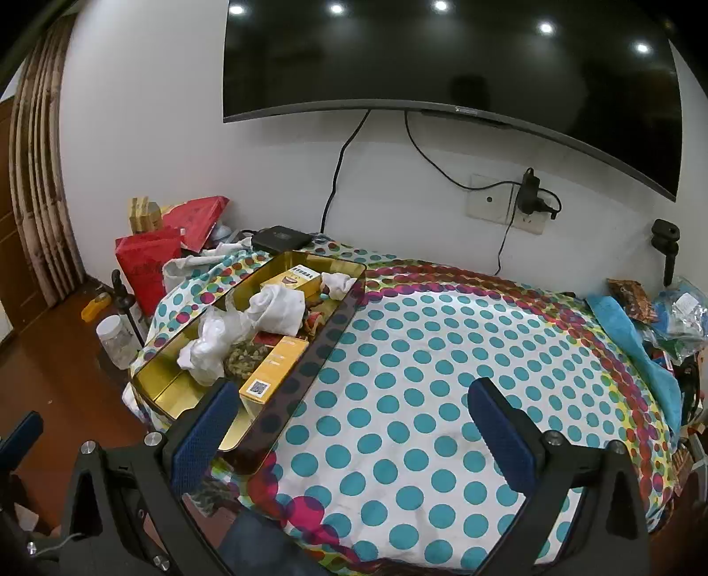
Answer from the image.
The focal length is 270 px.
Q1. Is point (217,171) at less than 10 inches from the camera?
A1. No

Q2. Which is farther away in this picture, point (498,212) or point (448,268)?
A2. Looks like point (448,268).

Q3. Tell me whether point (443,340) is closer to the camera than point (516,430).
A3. No

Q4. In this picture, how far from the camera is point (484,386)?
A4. Maybe 3.7 inches.

